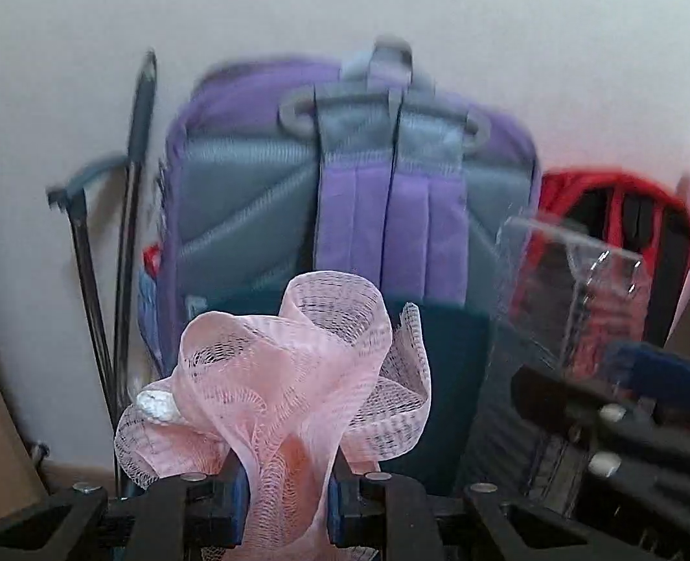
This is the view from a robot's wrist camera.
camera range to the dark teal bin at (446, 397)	352 millimetres
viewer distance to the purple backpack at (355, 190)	338 millimetres
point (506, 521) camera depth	77 millimetres
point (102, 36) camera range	418 millimetres
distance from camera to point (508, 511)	84 millimetres
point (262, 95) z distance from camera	315 millimetres
